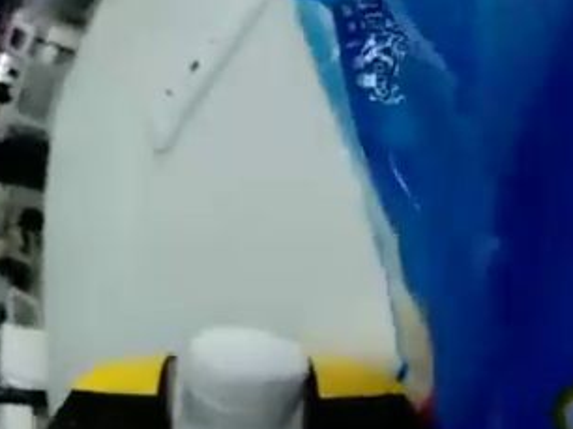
The front-to-back separation from the spot at pixel (304, 310) back to the spot at pixel (143, 120) is 156 mm.
In this image, the depth of the spot at pixel (64, 145) is roughly 588 mm.
Of the spot at pixel (66, 371) and the spot at pixel (184, 197), the more remote from the camera is the spot at pixel (66, 371).
